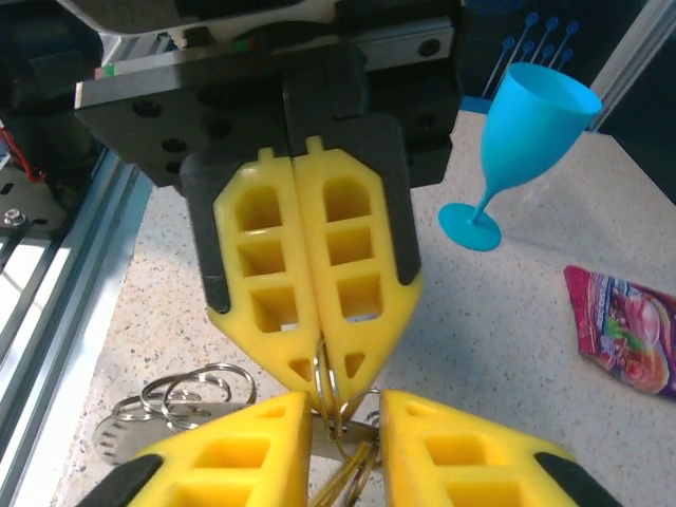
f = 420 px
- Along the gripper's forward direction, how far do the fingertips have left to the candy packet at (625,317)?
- Roughly 24.9cm ahead of the tips.
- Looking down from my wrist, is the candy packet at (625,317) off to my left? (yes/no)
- no
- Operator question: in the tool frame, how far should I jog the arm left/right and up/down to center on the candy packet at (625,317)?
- It's 26.3cm to the right and 14.5cm down in the gripper's frame.
